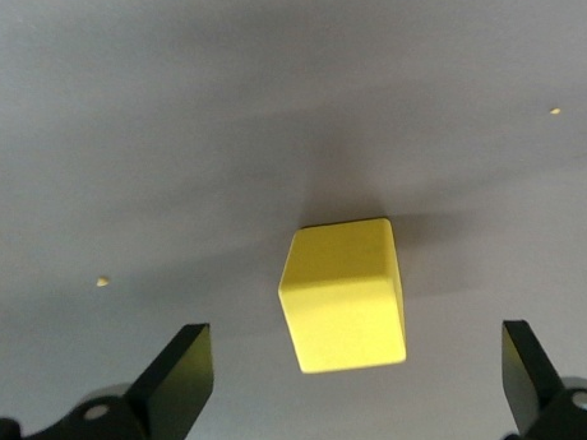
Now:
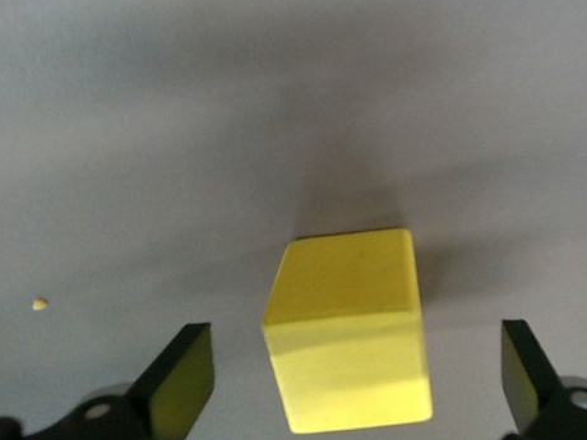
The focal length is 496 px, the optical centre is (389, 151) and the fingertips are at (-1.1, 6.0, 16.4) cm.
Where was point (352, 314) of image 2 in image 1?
[345, 283]
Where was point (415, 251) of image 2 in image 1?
[393, 236]
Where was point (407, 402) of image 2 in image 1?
[387, 347]
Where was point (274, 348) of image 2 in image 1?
[288, 308]
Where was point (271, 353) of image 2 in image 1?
[285, 312]
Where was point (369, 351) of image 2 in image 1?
[358, 310]
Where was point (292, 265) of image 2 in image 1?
[299, 248]
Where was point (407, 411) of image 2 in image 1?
[387, 354]
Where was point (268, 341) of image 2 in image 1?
[283, 303]
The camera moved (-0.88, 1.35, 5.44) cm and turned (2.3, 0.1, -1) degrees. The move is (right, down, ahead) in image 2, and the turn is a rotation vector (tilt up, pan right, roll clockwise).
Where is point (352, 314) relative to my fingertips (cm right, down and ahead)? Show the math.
Match in image 1: (345, 283)
Lens distortion: small, but the parallax is too slight for a reliable depth
Depth by eye ≈ 15.5 cm
Right of the camera = (x − centre x) × depth ÷ focal length = (352 − 389) × 15.5 ÷ 496 = -1.2 cm
Down from the camera = (y − centre y) × depth ÷ focal length = (314 − 151) × 15.5 ÷ 496 = 5.1 cm
From the fingertips = (right, down, depth) − fingertips = (-1.2, 5.1, 15.5) − (-1.1, 6.0, 16.4) = (-0.1, -0.9, -0.9) cm
Is that point where the fingertips would close? yes
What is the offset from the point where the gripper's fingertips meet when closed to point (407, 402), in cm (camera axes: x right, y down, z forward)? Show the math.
Match in image 1: (387, 347)
Lens distortion: small
Corrected for the turn = (387, 347) rotated by (-2.3, -0.1, 1) degrees = (382, 370)
Disparity in y = 370 − 402 = -32 px
Pixels from centre = 370 − 151 = 219 px
Depth = (focal length × move down − pixels from centre × move ahead) ÷ disparity = (496 × 1.35 − 219 × 5.44) ÷ (-32) = (669.6 − 1191.36) ÷ (-32) = -521.76 ÷ (-32) = 16.3 cm
Right of the camera = (x − centre x) × depth ÷ focal length = (407 − 389) × 16.3 ÷ 496 = 0.6 cm
Down from the camera = (y − centre y) × depth ÷ focal length = (402 − 151) × 16.3 ÷ 496 = 8.2 cm
From the fingertips = (right, down, depth) − fingertips = (0.6, 8.2, 16.3) − (-1.1, 6.0, 16.4) = (1.7, 2.2, -0.1) cm
Is that point where the fingertips would close? no
